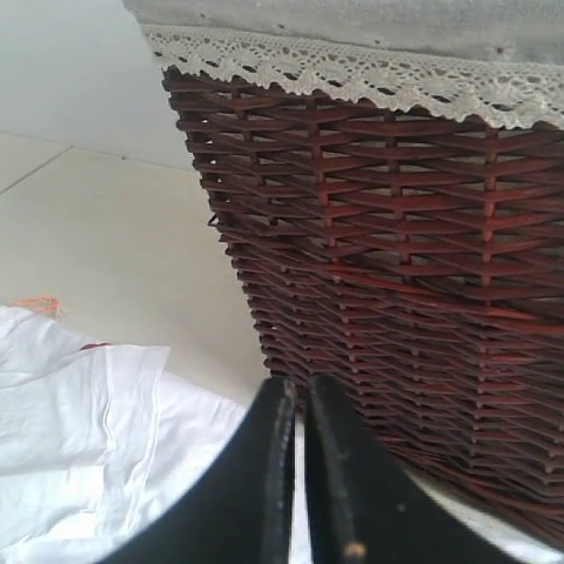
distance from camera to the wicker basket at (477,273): 279 mm.
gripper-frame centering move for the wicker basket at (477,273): Right by 87 mm, down by 30 mm.
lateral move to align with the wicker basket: Right by 87 mm.
